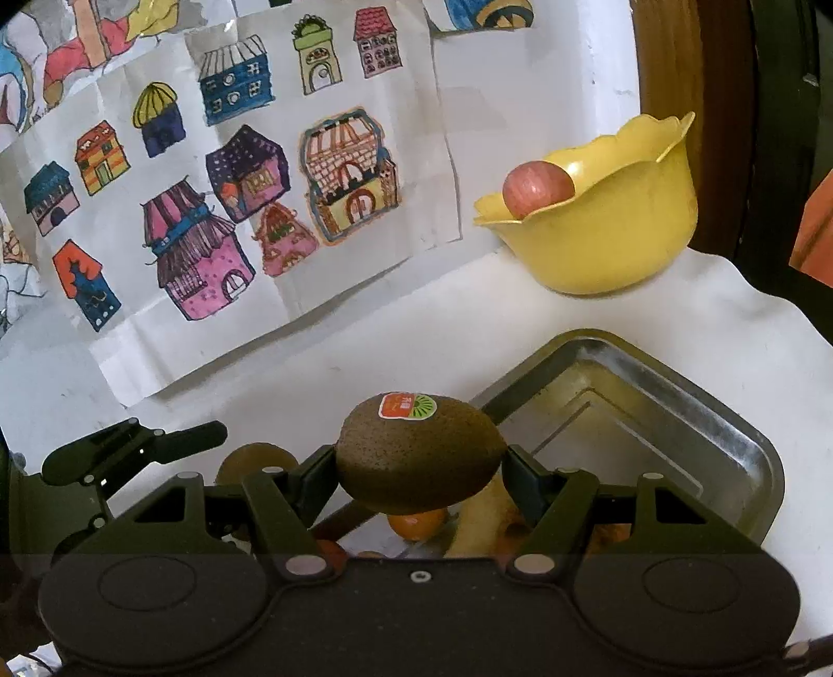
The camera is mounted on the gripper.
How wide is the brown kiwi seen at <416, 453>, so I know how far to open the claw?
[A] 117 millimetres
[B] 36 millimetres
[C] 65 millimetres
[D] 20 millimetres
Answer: B
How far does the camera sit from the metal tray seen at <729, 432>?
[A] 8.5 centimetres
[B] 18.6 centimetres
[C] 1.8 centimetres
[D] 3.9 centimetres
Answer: B
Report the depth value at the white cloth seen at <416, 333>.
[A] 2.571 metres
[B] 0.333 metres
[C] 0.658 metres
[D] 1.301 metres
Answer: B
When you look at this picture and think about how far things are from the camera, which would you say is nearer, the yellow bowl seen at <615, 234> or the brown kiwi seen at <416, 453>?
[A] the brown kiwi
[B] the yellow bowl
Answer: A
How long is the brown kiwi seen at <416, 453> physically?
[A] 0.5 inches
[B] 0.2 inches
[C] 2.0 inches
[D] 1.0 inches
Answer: C
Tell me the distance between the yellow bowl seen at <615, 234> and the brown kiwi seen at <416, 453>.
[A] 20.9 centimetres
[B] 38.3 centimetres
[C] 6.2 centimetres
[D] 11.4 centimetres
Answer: A
